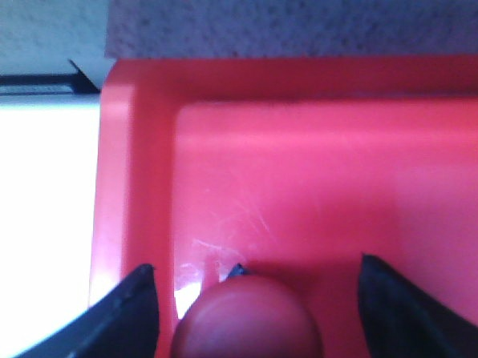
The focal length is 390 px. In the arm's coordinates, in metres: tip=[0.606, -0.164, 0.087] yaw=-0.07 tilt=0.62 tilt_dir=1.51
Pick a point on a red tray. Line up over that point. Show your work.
Red tray: at (282, 167)
Spot straight below the gripper: (264, 291)
Gap right in the picture: about 0.010 m
Gap up in the picture: about 0.056 m
Picture right, in the arm's axes = (cos(yaw), sin(yaw)) = (cos(-0.07), sin(-0.07)) = (0.998, -0.070)
Picture up, in the arm's axes = (-sin(yaw), cos(yaw)) = (0.070, 0.998)
Move = gap right * picture right + gap up * picture up = 0.010 * (0.998, -0.070) + 0.056 * (0.070, 0.998) = (0.014, 0.055) m
New position = tip + move = (0.606, -0.164) + (0.014, 0.055) = (0.620, -0.109) m
Length of the move = sqrt(0.014^2 + 0.055^2) = 0.057 m
Lined up to begin with (within 0.02 m)? 0.057 >= 0.02, so no
